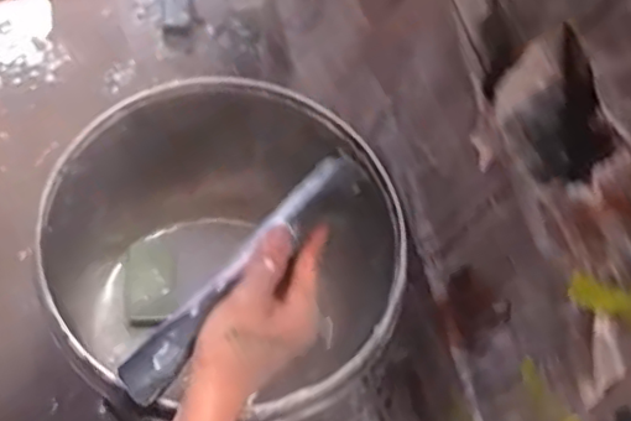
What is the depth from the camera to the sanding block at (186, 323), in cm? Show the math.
Opposite edges: (354, 162), (126, 394)
Physical size parallel to the image plane ≈ 23.6 cm
Size in pixels = √((354 − 126)² + (394 − 162)²) = 325 px
Focal length ≈ 720 px
Distance = focal length × physical size / size in pixels = 720 × 23.6 / 325 = 52.3 cm
